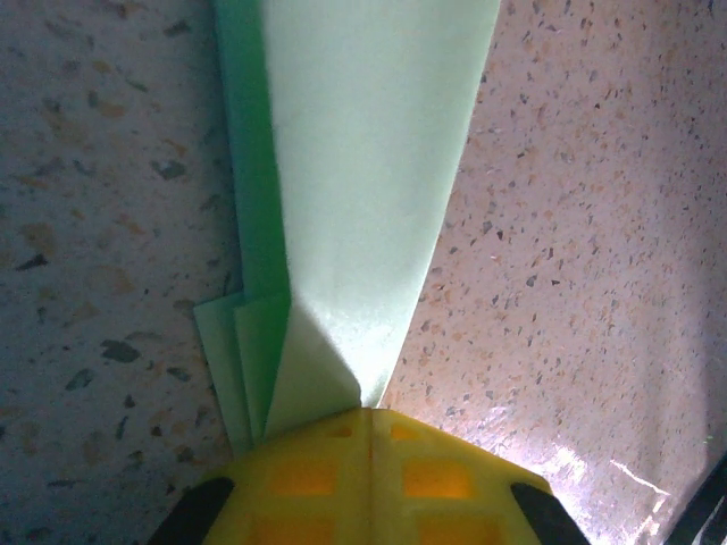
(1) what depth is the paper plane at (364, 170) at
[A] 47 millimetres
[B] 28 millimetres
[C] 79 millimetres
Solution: C
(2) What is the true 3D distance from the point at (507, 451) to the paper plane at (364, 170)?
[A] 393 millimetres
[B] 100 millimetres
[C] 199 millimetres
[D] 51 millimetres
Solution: B
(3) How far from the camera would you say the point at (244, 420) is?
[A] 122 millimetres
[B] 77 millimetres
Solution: B
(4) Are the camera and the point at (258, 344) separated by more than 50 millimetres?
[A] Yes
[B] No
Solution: A
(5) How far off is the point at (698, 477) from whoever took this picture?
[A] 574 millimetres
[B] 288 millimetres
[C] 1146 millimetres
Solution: B
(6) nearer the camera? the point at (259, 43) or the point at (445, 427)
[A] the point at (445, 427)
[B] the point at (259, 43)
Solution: B
